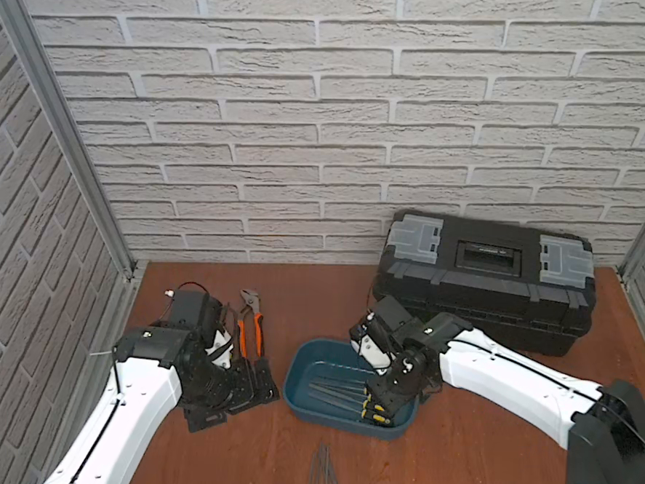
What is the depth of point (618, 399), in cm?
52.3
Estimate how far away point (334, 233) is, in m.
1.204
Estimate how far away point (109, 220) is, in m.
1.145
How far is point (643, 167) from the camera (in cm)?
106.5
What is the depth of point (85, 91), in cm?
94.5
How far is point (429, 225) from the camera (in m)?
1.061
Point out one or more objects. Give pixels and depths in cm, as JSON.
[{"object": "file nine yellow black handle", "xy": [362, 400], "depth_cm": 99.7}]
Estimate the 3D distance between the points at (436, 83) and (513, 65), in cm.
13.2
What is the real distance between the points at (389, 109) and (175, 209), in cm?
51.0
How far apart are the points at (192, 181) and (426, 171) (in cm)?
48.6
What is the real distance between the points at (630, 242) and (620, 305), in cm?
15.7
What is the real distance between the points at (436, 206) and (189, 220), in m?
0.548
